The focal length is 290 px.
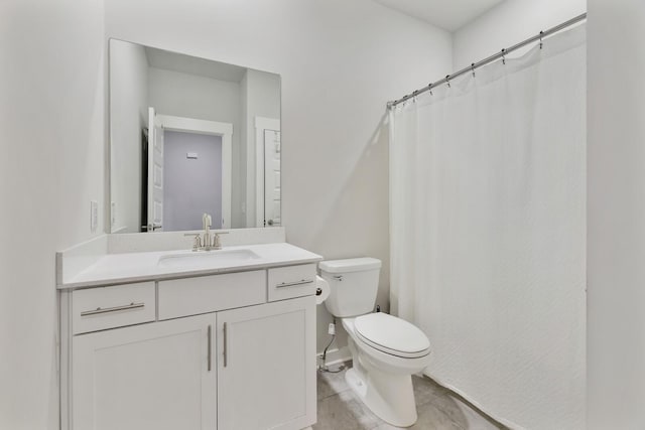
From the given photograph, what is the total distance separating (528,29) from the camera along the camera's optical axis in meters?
1.98

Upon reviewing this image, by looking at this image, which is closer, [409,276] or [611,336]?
[611,336]

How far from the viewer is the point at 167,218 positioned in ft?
5.16

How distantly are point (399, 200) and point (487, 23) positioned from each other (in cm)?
156

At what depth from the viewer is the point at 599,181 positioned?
399 mm

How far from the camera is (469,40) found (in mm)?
2381

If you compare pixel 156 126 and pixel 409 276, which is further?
pixel 409 276

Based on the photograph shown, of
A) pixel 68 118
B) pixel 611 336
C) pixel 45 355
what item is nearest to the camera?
pixel 611 336

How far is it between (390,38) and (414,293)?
1904mm

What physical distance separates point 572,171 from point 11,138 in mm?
1813

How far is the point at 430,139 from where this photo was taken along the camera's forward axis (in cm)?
184

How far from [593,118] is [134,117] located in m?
1.78

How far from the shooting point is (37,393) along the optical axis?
0.76 metres

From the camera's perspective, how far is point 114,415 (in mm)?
999

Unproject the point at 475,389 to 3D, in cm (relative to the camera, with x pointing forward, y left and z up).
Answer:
(157, -83, -95)

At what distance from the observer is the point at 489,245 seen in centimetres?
150

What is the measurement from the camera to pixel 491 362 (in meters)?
1.50

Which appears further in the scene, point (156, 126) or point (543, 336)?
point (156, 126)

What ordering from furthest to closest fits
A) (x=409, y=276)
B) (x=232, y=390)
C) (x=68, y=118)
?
(x=409, y=276) → (x=232, y=390) → (x=68, y=118)

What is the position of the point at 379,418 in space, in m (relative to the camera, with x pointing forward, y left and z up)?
(1.51, -0.30, -1.06)

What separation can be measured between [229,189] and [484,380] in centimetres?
176

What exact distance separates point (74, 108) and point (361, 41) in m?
1.80

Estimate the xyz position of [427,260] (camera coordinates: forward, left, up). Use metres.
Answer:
(1.86, -0.68, -0.29)
